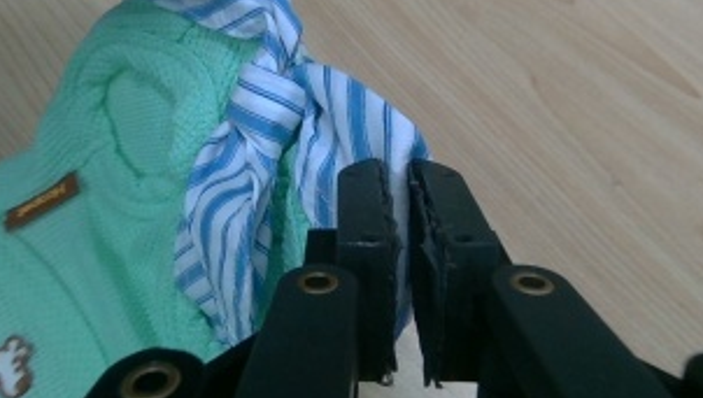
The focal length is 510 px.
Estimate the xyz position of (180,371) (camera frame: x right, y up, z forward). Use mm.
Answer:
(-20, -20, 59)

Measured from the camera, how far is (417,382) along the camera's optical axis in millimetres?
178

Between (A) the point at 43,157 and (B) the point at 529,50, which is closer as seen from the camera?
(A) the point at 43,157

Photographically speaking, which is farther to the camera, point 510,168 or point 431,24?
point 431,24

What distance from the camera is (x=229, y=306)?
11.0 cm

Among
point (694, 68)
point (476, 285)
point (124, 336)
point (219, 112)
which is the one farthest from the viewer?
point (694, 68)

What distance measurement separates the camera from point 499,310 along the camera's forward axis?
66 millimetres

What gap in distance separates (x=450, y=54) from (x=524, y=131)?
4.9 cm

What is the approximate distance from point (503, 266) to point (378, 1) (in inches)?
7.73

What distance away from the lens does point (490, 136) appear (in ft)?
0.698

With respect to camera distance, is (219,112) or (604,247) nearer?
(219,112)

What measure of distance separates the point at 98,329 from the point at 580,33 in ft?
0.783

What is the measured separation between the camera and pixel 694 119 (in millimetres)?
217

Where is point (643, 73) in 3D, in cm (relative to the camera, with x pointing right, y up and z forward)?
(13.3, 5.7, 22.5)

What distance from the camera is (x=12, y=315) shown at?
185 millimetres

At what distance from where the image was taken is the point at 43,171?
202 millimetres

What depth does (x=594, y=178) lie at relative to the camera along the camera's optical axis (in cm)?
20.7

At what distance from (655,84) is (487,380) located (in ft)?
0.673

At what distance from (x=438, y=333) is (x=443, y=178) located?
0.087 ft

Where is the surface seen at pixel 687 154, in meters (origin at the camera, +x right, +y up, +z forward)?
(0.142, 0.019, 0.211)

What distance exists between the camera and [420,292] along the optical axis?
0.085 m

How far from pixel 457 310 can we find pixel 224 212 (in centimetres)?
5.4

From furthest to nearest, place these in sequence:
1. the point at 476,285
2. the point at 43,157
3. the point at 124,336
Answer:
the point at 43,157
the point at 124,336
the point at 476,285
